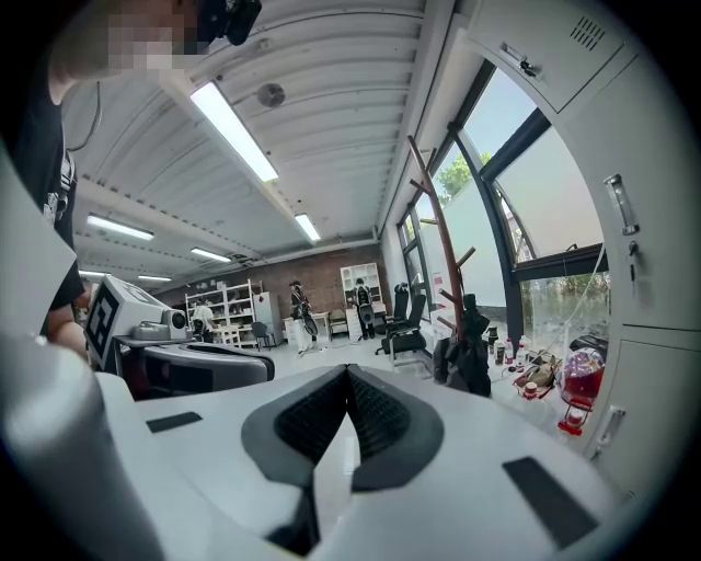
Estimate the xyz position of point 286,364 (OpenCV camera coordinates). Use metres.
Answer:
(-1.193, 1.512, 2.795)

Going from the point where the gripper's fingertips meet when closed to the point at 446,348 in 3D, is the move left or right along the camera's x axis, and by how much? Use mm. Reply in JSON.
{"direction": "right", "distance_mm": 348}

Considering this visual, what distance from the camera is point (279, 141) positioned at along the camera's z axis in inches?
56.04

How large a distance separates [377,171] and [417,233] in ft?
4.126

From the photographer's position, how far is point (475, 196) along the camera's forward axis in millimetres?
1263

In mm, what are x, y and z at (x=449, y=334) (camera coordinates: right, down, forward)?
(741, 387, 1104)

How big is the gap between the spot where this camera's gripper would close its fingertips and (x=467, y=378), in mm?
571

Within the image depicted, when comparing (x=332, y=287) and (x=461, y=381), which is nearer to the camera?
(x=461, y=381)

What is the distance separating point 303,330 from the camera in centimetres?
353.4

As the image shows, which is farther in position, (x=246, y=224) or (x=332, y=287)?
(x=332, y=287)

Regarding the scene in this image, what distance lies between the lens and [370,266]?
446.5 cm

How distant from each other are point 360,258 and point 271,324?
3.030 m

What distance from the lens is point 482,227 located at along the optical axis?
4.234 feet

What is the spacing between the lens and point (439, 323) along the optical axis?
124.9cm

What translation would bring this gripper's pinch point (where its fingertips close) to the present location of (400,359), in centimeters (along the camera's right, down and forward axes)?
(75.4, 110.1, 219.8)

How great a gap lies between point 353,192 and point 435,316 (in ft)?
7.963

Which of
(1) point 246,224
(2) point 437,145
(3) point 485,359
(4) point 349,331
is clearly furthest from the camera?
(4) point 349,331

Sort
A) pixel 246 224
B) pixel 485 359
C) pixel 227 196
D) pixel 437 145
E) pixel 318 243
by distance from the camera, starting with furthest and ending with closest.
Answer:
pixel 318 243
pixel 246 224
pixel 227 196
pixel 437 145
pixel 485 359

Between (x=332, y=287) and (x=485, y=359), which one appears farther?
(x=332, y=287)

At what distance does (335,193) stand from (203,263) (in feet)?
14.585

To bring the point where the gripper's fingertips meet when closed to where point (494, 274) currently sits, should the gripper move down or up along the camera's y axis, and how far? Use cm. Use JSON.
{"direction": "up", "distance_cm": 13.3}

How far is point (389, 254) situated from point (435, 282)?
2677 mm

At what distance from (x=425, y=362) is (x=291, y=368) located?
2.148m

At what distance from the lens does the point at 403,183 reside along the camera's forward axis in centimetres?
218.2

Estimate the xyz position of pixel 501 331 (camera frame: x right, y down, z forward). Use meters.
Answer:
(1.479, 0.475, 1.262)

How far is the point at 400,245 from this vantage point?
3675 mm

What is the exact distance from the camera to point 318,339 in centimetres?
412.8
